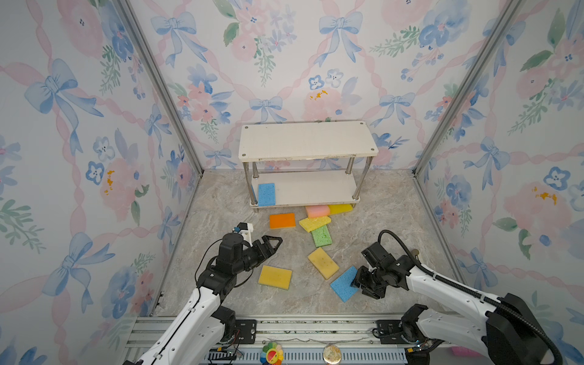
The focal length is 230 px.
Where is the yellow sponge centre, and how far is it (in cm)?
(322, 262), 89.3 cm
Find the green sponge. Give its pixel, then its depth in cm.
(321, 236), 96.7 cm
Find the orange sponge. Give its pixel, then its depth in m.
(279, 220), 1.029 m
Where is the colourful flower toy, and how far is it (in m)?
(272, 353), 0.703 m
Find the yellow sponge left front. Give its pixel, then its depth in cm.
(280, 278), 85.6 cm
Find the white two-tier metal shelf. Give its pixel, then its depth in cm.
(326, 139), 85.6 cm
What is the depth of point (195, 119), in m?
1.026
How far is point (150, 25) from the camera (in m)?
0.753
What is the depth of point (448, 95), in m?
0.943
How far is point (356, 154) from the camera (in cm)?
80.9
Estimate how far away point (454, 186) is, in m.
0.986
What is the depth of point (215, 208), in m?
1.080
